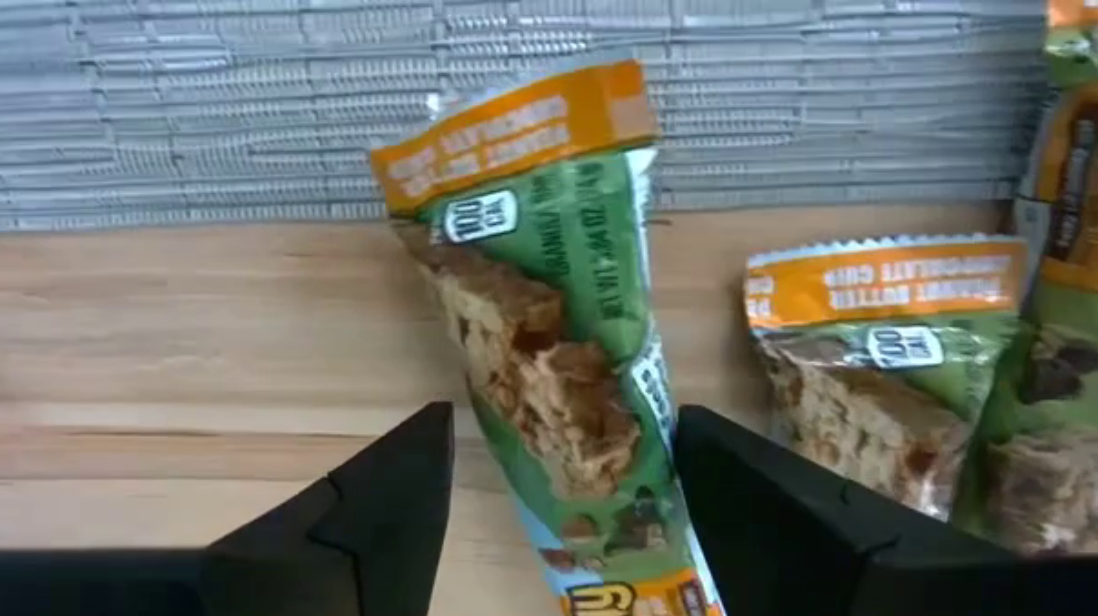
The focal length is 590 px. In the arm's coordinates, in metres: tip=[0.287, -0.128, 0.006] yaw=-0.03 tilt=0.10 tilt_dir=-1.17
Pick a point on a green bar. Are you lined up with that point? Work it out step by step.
Green bar: pixel (560, 409)
Where the gripper would land: (575, 434)
Gap right in the image ≈ -0.004 m
Gap up in the image ≈ 0.015 m
Image right, in the arm's axes = (cos(yaw), sin(yaw)) = (cos(-0.03), sin(-0.03)) = (1.000, -0.030)
Image up, in the arm's axes = (-sin(yaw), cos(yaw)) = (0.030, 1.000)
Move = gap right × image right + gap up × image up = -0.004 × (1.000, -0.030) + 0.015 × (0.030, 1.000) = (-0.004, 0.015) m
Target = tip + move = (0.287, -0.128) + (-0.004, 0.015) = (0.283, -0.113) m
Length of the move = √((-0.004)² + 0.015²) = 0.016 m
Lined up (within 0.02 m)? 0.016 < 0.02, so yes
